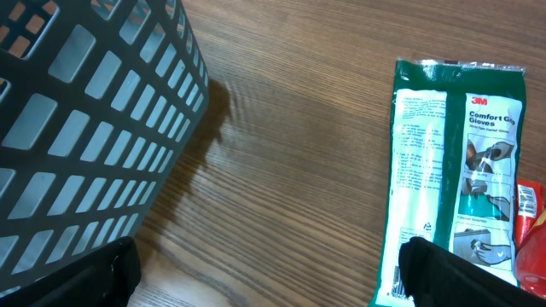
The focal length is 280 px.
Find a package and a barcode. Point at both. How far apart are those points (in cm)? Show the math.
Package: pixel (457, 109), depth ≈ 30.0 cm
Barcode: pixel (527, 197), depth ≈ 28.2 cm
Offset across the image ≈ 11.1 cm
Depth offset = 30.0 - 28.2 = 1.8 cm
Total distance = sqrt(offset across the image^2 + depth offset^2) = sqrt(11.1^2 + 1.8^2) = 11.2 cm
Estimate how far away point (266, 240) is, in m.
0.311
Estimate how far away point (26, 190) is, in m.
0.138
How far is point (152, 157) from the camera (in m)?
0.247
